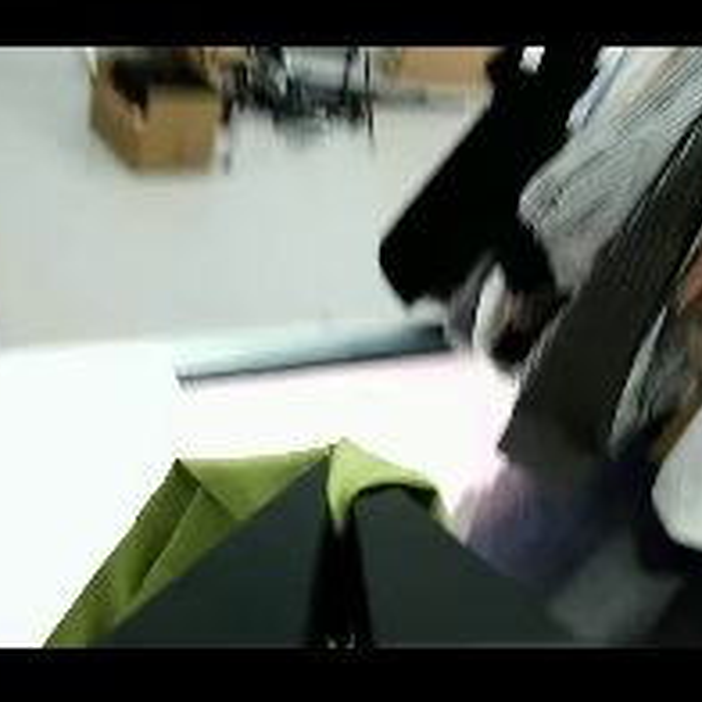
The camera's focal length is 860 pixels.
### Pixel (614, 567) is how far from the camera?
Approx. 999 millimeters

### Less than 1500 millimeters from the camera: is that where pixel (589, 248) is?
Yes

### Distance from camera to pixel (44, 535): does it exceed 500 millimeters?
Yes

